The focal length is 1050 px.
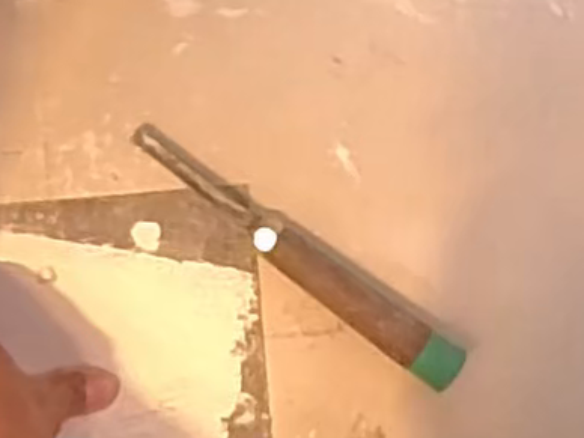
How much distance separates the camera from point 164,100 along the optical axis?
53.7cm

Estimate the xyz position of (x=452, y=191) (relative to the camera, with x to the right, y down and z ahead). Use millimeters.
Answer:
(84, -14, 545)

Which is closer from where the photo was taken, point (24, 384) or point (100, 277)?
point (24, 384)

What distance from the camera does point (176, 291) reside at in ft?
1.77

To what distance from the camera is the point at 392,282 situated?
21.47 inches

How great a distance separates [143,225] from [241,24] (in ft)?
0.38

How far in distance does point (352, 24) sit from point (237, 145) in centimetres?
8.6

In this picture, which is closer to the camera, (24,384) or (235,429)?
(24,384)

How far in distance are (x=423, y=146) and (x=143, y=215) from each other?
14.9 cm

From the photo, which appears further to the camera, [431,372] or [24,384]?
[431,372]

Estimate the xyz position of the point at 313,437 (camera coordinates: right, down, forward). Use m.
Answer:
(0.011, 0.114, 0.548)

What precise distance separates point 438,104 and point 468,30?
0.04m

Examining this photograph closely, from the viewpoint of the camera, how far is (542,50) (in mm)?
542

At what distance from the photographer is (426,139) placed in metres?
0.54

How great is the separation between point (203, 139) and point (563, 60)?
0.630ft

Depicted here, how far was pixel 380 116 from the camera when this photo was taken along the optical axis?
1.772 feet

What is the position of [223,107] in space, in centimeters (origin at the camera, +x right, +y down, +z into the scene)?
(-3.5, -5.7, 53.8)

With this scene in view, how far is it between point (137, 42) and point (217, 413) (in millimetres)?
195

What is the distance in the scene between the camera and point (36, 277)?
1.751ft

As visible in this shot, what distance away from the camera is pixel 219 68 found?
0.54m

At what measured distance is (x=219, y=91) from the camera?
537mm
